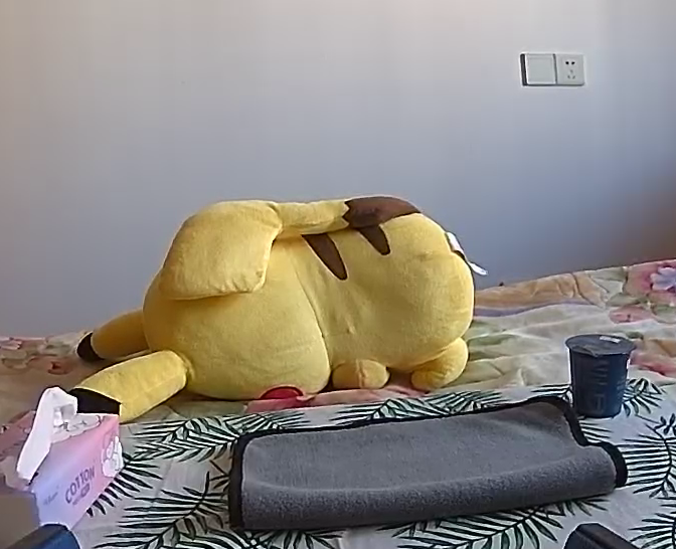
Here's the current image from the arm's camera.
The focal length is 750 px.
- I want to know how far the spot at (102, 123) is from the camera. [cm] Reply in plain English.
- The depth of the spot at (102, 123) is 178.5 centimetres.
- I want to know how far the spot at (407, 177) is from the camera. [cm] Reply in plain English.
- The depth of the spot at (407, 177) is 187.9 centimetres.
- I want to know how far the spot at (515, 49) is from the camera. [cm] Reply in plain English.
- The depth of the spot at (515, 49) is 183.7 centimetres.
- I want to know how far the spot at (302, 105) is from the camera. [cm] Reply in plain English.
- The depth of the spot at (302, 105) is 182.2 centimetres.
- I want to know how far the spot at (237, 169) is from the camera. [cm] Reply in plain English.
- The depth of the spot at (237, 169) is 184.0 centimetres.
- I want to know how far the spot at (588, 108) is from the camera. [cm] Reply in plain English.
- The depth of the spot at (588, 108) is 187.8 centimetres.
